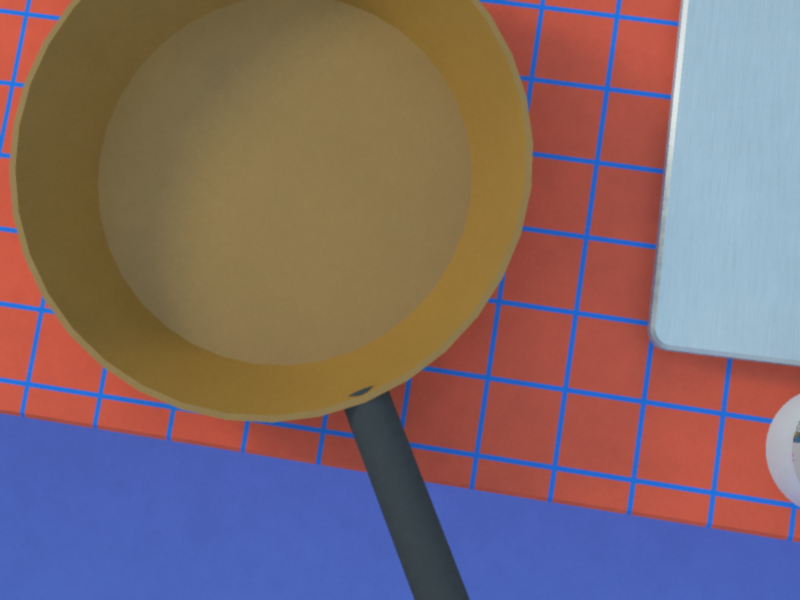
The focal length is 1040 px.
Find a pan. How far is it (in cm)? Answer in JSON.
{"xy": [277, 209], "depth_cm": 51.1}
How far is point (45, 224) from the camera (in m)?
0.49
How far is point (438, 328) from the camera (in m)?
0.47
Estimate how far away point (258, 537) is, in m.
1.11
